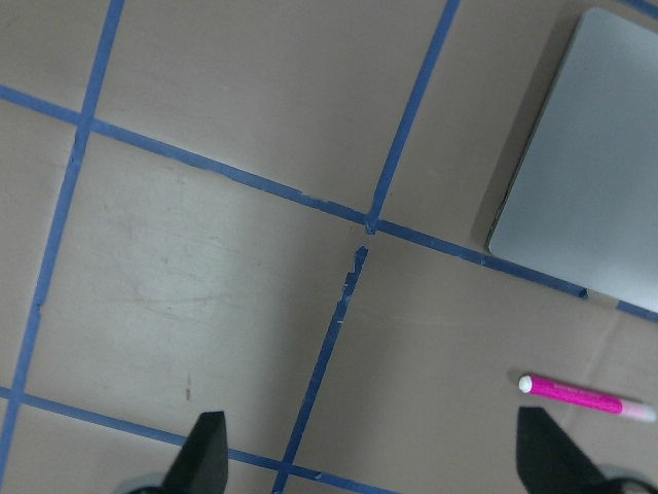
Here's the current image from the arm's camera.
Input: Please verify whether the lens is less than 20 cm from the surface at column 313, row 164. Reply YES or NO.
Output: NO
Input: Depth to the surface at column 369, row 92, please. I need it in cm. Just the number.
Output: 38.3
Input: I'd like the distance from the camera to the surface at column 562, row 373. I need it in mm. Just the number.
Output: 439
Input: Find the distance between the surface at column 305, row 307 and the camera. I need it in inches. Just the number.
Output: 16.2
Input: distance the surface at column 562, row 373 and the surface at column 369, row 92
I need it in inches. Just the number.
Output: 12.1
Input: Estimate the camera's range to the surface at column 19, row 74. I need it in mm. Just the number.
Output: 363
